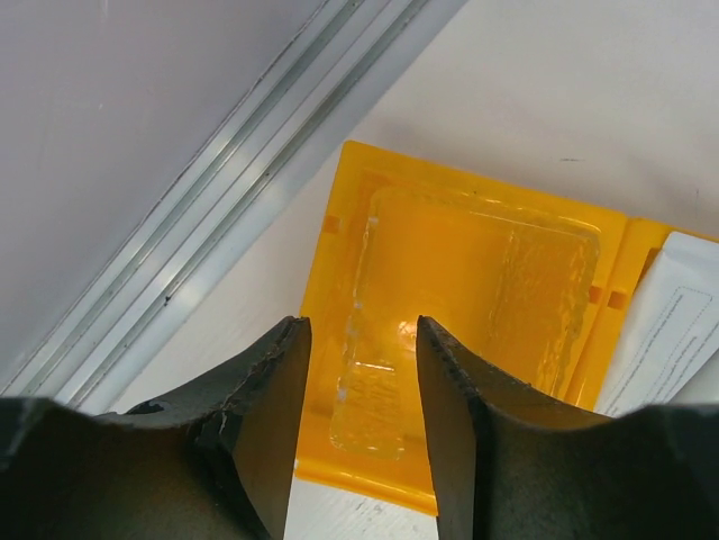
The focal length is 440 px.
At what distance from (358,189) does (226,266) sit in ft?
0.418

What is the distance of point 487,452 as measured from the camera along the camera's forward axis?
62 millimetres

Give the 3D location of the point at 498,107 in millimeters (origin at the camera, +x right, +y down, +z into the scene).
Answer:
(78, -94, 246)

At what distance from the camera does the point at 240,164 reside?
27.3 cm

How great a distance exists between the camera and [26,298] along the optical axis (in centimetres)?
25.2

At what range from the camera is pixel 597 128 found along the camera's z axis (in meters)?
0.245

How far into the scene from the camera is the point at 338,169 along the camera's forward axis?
17.8cm

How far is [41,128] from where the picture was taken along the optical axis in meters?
0.171

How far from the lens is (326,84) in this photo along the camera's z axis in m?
0.265

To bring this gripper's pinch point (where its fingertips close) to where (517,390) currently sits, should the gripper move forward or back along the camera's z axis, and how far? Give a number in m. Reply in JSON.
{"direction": "back", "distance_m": 0.065}

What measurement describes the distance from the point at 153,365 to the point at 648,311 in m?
0.269

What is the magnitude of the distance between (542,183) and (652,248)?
0.086 m

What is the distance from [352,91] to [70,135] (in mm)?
151

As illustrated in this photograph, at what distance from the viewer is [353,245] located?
19.2 cm

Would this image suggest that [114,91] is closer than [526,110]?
Yes

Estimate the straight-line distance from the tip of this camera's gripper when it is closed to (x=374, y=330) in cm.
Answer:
10.9

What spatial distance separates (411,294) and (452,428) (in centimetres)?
16.9

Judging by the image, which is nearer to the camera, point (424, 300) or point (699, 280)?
point (699, 280)

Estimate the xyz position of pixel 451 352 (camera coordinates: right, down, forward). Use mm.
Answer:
(22, 19, 106)

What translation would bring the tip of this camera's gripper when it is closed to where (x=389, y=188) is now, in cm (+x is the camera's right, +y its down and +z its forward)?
(1.2, -5.2, 2.7)

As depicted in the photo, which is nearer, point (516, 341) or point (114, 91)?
point (114, 91)

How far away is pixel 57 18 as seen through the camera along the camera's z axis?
14.4 centimetres

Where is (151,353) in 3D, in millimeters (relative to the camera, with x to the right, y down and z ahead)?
(-133, 50, 279)

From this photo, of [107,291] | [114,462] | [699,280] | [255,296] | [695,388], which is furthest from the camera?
[107,291]

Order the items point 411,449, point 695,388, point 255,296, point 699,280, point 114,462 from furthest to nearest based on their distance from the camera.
point 255,296, point 411,449, point 695,388, point 699,280, point 114,462

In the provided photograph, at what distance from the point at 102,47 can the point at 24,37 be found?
0.030 m

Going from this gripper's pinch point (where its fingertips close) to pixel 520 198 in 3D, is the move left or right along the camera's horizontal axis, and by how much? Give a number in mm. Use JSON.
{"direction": "right", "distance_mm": 63}
